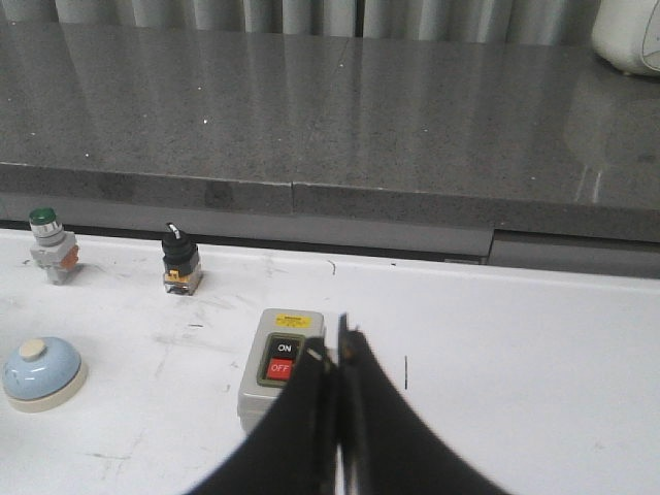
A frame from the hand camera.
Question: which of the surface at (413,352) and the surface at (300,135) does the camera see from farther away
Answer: Measured from the camera, the farther of the surface at (413,352) and the surface at (300,135) is the surface at (300,135).

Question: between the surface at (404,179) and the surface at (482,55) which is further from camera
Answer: Looking at the surface at (404,179) and the surface at (482,55), the one further back is the surface at (482,55).

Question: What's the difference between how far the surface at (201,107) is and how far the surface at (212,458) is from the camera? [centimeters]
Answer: Seen from the camera, the surface at (201,107) lies further off than the surface at (212,458) by about 32.7 centimeters.

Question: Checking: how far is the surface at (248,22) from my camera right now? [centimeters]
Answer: The distance from the camera to the surface at (248,22) is 106.9 centimeters.

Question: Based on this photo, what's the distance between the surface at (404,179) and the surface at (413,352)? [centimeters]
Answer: A string stretched from the surface at (404,179) to the surface at (413,352) would measure 18.6 centimeters.

